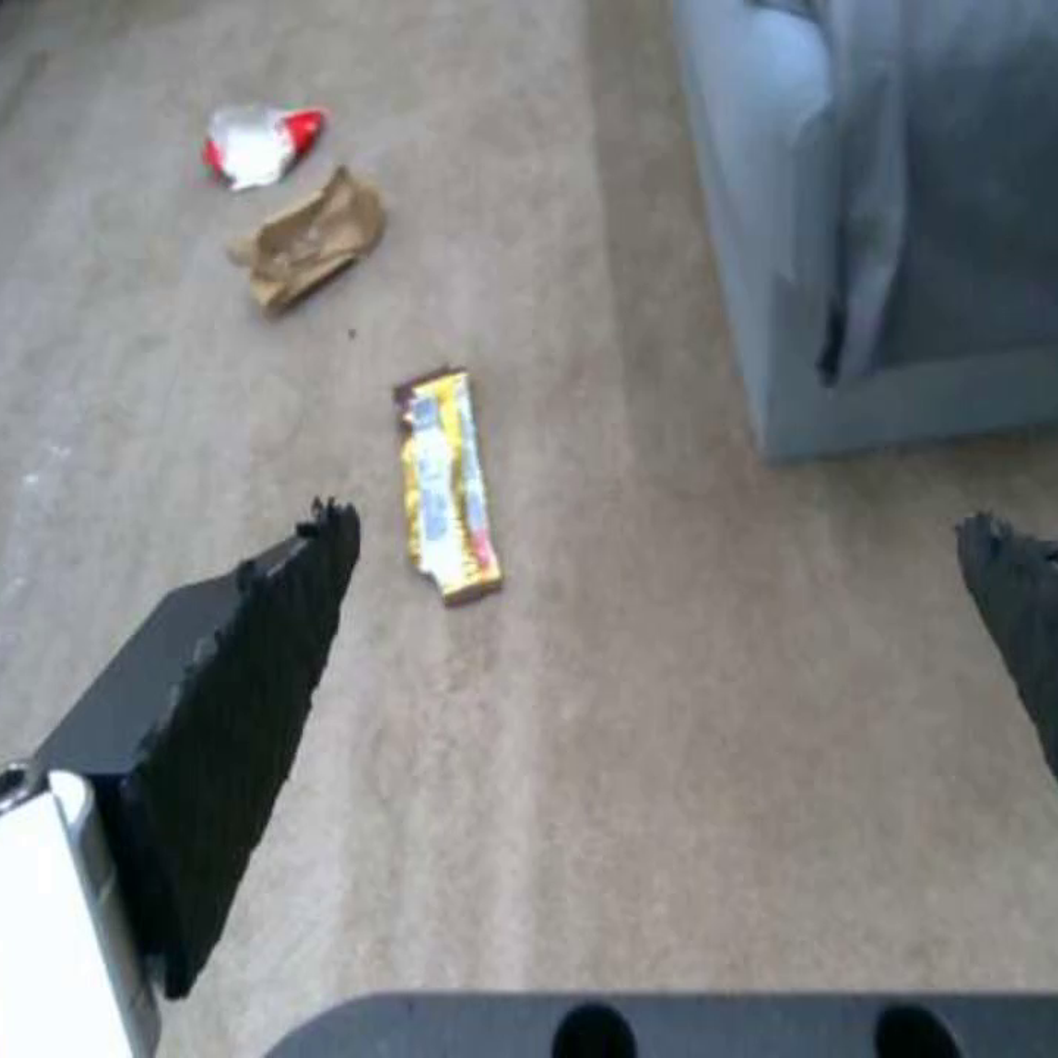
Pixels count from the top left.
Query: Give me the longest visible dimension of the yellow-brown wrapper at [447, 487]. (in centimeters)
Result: 20.9 cm
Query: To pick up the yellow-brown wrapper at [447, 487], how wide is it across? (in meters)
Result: 0.078 m
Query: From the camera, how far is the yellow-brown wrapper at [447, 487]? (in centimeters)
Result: 67.4 cm
